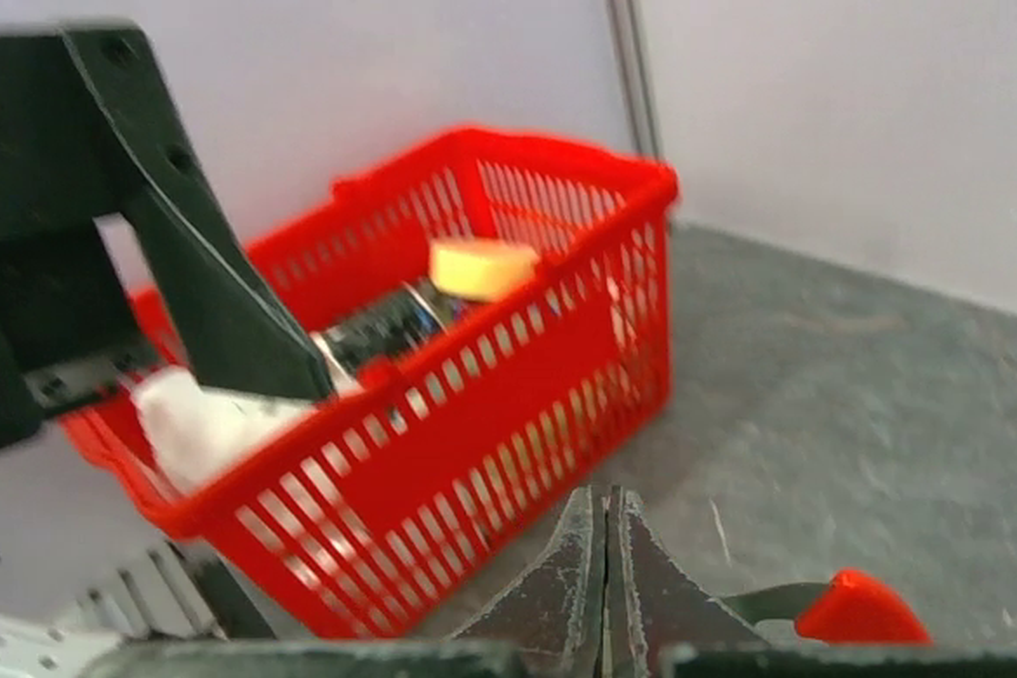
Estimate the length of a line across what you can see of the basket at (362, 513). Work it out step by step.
Physical span ≈ 35.1 cm
Edge pixels: (295, 221), (546, 504)
Span in pixels = sqrt((546 - 295)^2 + (504 - 221)^2) = 378 px
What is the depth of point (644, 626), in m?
0.082
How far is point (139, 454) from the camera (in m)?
0.546
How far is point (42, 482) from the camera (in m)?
0.648
